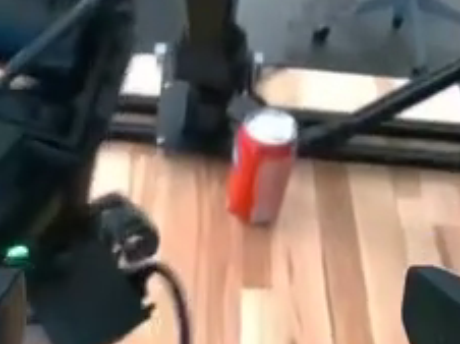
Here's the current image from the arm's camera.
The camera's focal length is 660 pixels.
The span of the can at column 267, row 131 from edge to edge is 0.06 m.
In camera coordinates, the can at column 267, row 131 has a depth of 0.67 m.
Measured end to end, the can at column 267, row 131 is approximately 0.13 m.
